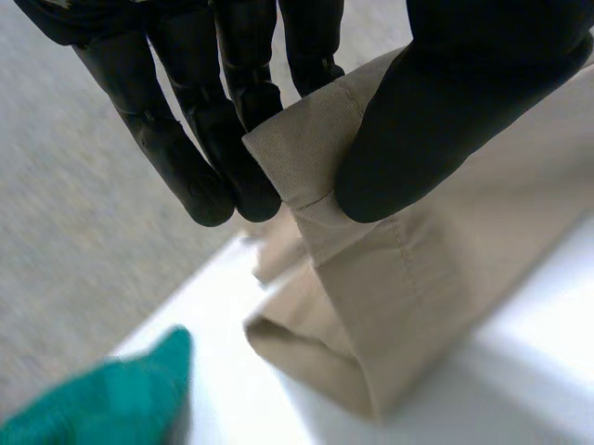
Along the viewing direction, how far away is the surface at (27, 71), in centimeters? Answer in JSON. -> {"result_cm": 42.1}
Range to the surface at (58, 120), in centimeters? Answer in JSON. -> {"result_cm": 43.9}
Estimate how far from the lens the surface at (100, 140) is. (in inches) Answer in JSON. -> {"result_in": 18.1}
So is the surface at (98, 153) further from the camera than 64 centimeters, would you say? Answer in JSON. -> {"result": false}
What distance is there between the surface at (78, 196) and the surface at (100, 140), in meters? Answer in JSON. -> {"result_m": 0.076}
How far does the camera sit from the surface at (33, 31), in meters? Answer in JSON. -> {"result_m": 0.420}
